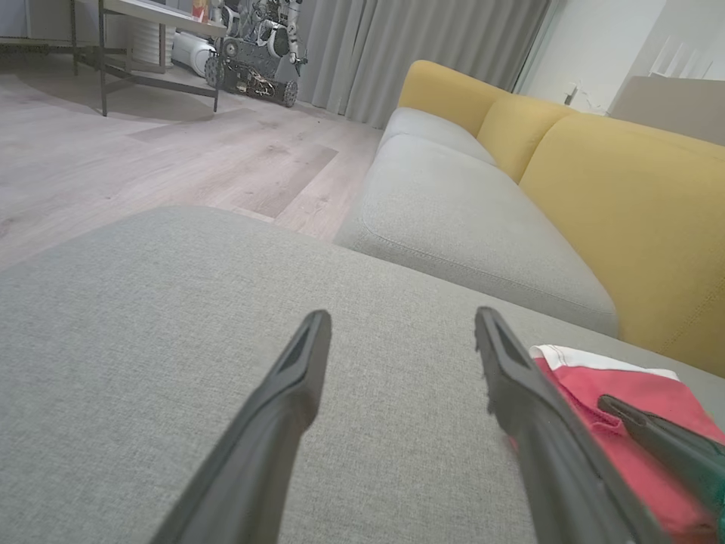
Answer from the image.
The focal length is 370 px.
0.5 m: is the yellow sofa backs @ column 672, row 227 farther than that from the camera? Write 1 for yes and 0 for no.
1
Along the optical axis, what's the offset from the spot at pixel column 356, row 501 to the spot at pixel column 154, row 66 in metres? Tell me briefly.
Close to 2.60 m.
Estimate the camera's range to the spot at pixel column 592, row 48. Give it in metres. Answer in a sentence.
It's about 1.92 m away.
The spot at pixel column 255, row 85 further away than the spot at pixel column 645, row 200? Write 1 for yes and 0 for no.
1
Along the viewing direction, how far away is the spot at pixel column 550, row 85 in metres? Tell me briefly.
Approximately 2.37 m.
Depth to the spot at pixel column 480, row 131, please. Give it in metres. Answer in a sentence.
The spot at pixel column 480, row 131 sits about 2.55 m away.
